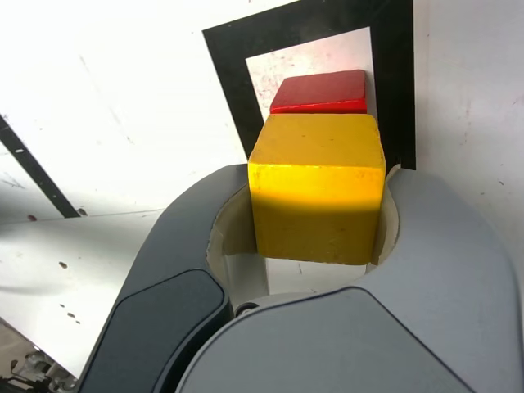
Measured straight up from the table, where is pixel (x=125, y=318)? 0.138 m.
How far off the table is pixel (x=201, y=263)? 0.122 m.
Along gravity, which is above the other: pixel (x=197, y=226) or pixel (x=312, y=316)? Pixel (x=312, y=316).
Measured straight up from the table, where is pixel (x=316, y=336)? 0.138 m.
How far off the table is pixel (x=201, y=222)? 0.108 m.
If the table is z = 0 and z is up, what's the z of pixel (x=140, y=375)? 0.149 m.
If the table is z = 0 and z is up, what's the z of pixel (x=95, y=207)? 0.000 m.
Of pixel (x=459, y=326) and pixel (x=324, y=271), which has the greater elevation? Pixel (x=459, y=326).
